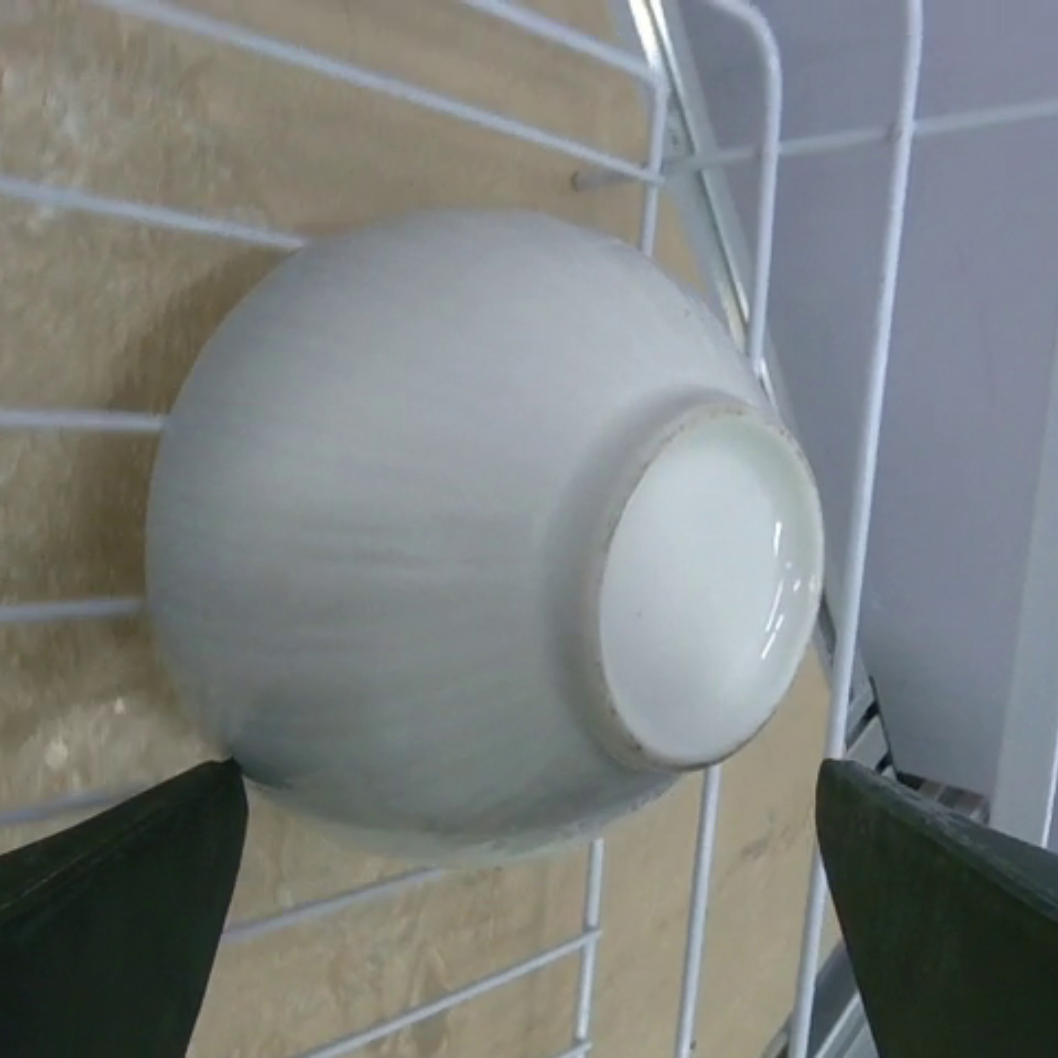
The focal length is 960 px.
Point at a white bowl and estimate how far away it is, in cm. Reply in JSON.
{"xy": [486, 512], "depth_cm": 12.0}
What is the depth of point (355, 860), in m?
0.215
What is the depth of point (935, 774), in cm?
42.3
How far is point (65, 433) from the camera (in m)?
0.165
